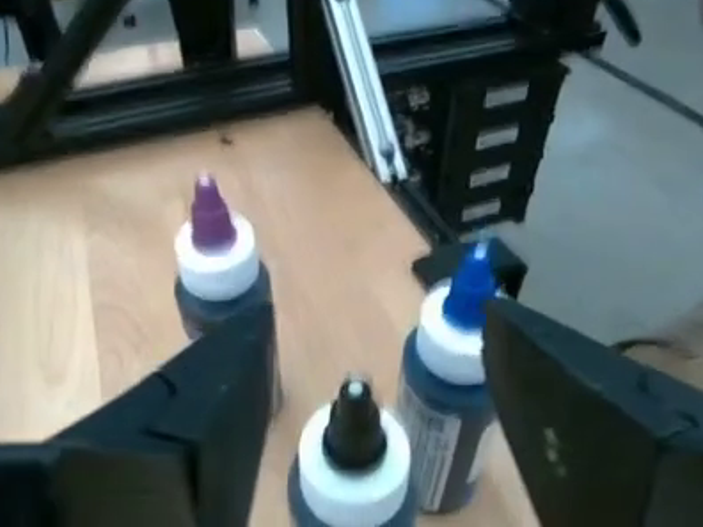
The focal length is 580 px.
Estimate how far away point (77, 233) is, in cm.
34.6
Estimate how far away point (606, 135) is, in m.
1.960
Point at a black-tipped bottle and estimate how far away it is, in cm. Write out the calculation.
Location: (350, 442)
Endpoints: (299, 451), (409, 451)
Size in the image = 409 − 299 = 110 px
Physical size ≈ 2.6 cm
Distance from the camera = focal length × physical size / size in the image = 580 × 2.6 / 110 = 13.7 cm
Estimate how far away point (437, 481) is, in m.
0.200
